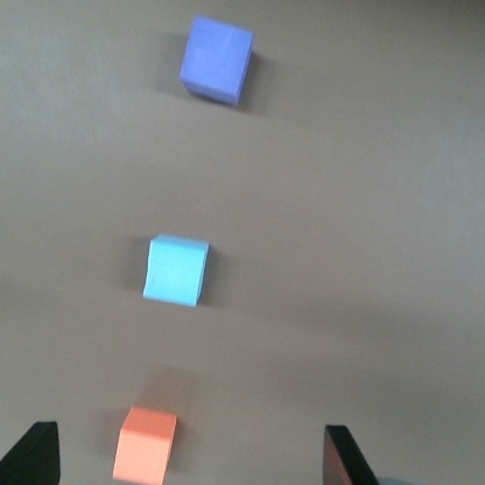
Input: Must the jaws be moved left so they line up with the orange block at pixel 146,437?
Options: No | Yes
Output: Yes
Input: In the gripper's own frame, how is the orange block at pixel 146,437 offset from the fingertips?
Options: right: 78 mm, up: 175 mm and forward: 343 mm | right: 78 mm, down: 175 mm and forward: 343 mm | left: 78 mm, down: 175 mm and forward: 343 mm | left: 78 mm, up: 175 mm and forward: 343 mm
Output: left: 78 mm, down: 175 mm and forward: 343 mm
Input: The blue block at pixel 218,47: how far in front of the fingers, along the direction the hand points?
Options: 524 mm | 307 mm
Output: 307 mm
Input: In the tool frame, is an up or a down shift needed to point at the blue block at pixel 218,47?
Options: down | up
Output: up
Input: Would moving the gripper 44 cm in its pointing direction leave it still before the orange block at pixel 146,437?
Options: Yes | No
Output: No
